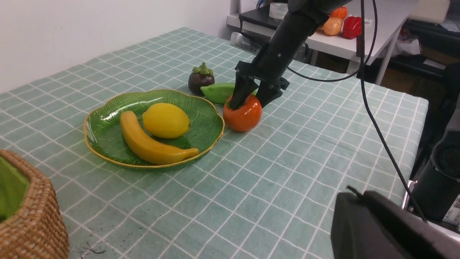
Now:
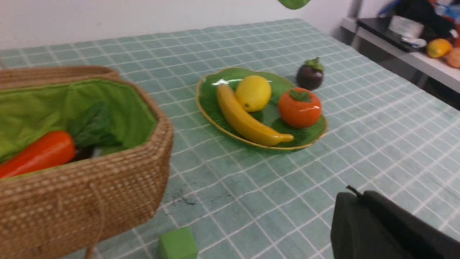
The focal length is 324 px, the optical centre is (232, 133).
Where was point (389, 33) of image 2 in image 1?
[270, 21]
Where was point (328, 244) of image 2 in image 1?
[247, 235]
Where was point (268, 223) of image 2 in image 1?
[186, 239]
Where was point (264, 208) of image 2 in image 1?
[179, 226]
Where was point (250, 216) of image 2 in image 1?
[166, 240]
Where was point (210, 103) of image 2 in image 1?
[104, 138]
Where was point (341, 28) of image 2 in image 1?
[228, 26]
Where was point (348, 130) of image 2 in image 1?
hidden
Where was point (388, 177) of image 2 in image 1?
[289, 152]
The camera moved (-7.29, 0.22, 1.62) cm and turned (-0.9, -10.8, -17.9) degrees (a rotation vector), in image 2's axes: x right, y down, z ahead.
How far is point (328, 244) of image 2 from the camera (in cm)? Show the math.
In image 1: (247, 235)
Lens distortion: small
Corrected for the turn = (247, 235) rotated by (0.9, 10.8, 17.9) degrees = (276, 240)
Disparity in x = 276 − 328 = -52 px
Pixels from centre = 276 − 232 = 44 px
Depth = (focal length × move right − pixels from centre × move ahead) ÷ disparity = (324 × (-7.29) − 44 × 1.62) ÷ (-52) = (-2361.96 − 71.28) ÷ (-52) = -2433.24 ÷ (-52) = 46.8 cm
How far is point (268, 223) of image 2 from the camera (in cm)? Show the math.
In image 1: (186, 239)
Lens distortion: small
Corrected for the turn = (186, 239) rotated by (0.9, 10.8, 17.9) degrees = (218, 222)
Disparity in x = 218 − 268 = -50 px
Pixels from centre = 218 − 232 = -14 px
Depth = (focal length × move right − pixels from centre × move ahead) ÷ disparity = (324 × (-7.29) − (-14) × 1.62) ÷ (-50) = (-2361.96 − (-22.68)) ÷ (-50) = -2339.28 ÷ (-50) = 46.8 cm
